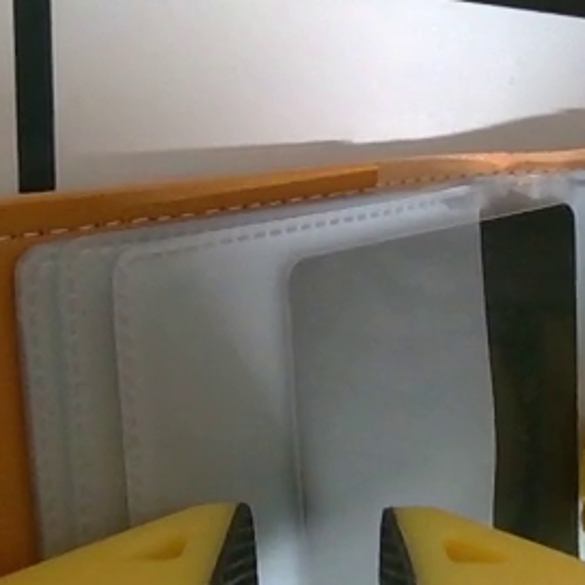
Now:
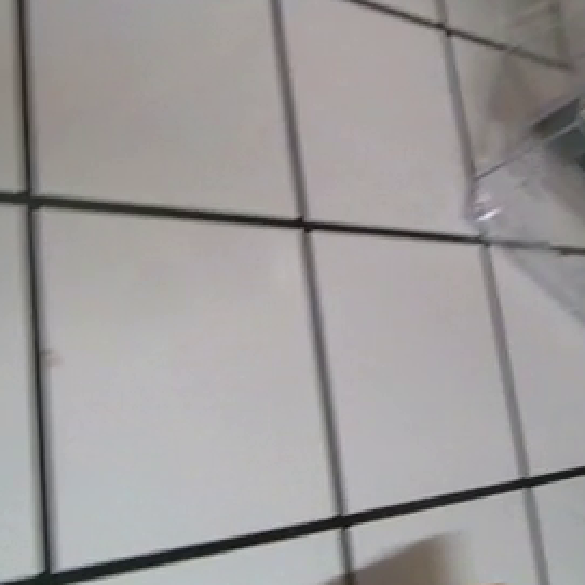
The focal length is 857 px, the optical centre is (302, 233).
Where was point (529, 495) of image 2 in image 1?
out of view
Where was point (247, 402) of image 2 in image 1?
out of view
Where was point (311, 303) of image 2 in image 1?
out of view
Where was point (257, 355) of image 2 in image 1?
out of view
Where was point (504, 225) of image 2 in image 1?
out of view
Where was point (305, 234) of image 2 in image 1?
out of view
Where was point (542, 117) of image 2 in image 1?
out of view
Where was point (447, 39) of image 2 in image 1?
out of view
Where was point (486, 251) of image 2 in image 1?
out of view
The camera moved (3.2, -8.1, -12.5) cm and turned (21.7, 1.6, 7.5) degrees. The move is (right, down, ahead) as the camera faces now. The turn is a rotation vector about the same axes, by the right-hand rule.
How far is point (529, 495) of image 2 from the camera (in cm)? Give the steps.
Same point in image 1: out of view, so can't triangulate
Estimated depth ≈ 33.9 cm
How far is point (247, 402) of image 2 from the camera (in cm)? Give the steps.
Same point in image 1: out of view, so can't triangulate
Estimated depth ≈ 26.4 cm
